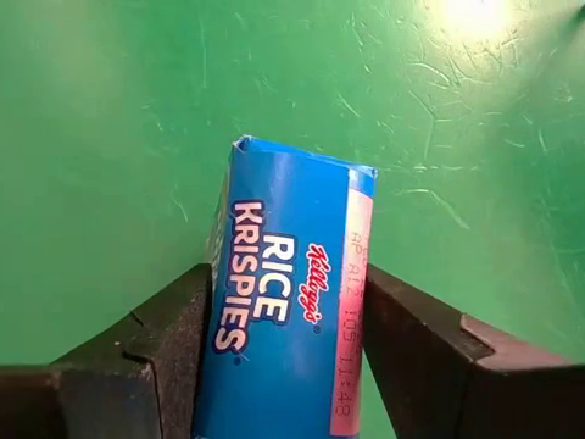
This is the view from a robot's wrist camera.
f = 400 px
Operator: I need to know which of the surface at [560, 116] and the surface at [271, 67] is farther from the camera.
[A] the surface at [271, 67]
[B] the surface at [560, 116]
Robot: [B] the surface at [560, 116]
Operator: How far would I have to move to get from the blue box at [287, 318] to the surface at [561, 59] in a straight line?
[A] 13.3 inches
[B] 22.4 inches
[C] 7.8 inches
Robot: [A] 13.3 inches
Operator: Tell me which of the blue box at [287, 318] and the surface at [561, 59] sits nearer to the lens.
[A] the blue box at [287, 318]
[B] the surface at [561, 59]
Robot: [A] the blue box at [287, 318]
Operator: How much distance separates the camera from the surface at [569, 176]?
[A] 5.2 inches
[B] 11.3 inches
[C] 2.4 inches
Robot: [B] 11.3 inches
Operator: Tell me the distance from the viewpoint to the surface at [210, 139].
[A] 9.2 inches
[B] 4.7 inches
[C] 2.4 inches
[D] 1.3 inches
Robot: [A] 9.2 inches
